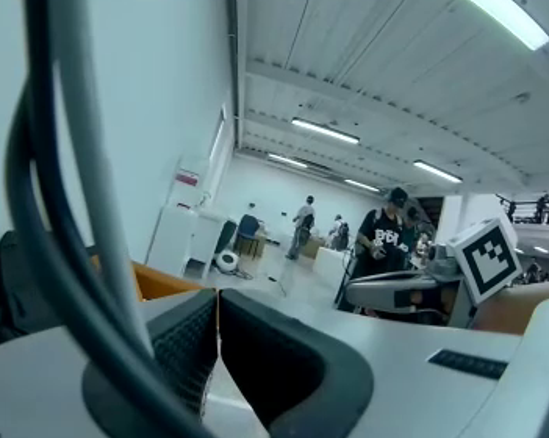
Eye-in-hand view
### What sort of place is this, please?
A large indoor workspace or workshop

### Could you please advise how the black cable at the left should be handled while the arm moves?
Gently, without snagging or pulling it

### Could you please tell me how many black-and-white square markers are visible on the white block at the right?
There is one black-and-white square marker on the white block.

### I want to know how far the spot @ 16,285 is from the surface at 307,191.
473 centimetres

